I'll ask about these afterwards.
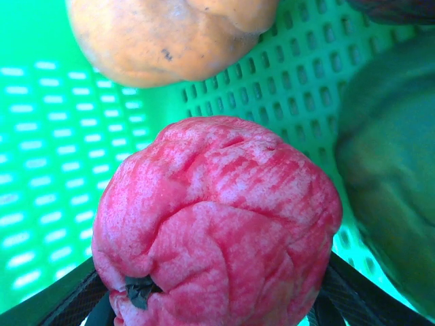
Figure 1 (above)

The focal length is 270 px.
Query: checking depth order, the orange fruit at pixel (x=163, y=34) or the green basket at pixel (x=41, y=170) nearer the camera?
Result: orange fruit
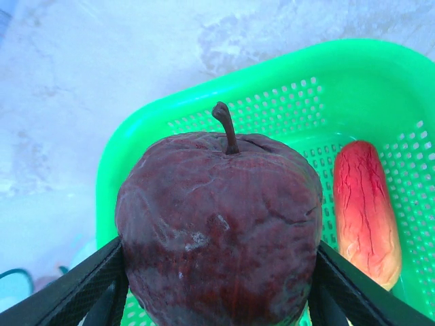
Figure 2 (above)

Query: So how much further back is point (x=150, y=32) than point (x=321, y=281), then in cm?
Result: 30
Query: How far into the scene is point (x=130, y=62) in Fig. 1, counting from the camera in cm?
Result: 9
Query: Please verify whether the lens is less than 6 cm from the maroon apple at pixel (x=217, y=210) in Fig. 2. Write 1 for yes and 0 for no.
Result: 0
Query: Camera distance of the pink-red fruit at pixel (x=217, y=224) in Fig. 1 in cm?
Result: 7
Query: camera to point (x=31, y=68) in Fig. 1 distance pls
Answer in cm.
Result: 10
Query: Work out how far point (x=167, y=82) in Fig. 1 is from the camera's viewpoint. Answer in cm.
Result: 10
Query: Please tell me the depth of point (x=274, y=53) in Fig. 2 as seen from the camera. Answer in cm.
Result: 30
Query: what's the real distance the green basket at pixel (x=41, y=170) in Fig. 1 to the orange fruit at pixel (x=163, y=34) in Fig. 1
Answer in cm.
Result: 7
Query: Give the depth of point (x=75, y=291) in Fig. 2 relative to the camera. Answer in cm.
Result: 6
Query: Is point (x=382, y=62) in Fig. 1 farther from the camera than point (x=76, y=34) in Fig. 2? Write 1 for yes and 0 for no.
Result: 0
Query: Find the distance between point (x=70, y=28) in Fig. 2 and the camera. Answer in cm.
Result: 46
